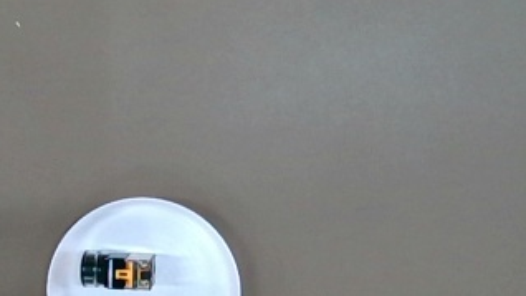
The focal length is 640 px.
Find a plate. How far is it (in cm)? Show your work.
Pixel: (194, 293)
Edge pixels: (47, 292), (240, 292)
Size in the image = 240 − 47 = 193 px
True size ≈ 18.5 cm
Distance from the camera = focal length × true size / size in the image = 640 × 18.5 / 193 = 61.3 cm
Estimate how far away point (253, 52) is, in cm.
59.0
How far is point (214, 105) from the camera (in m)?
0.598
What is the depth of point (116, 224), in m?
0.609
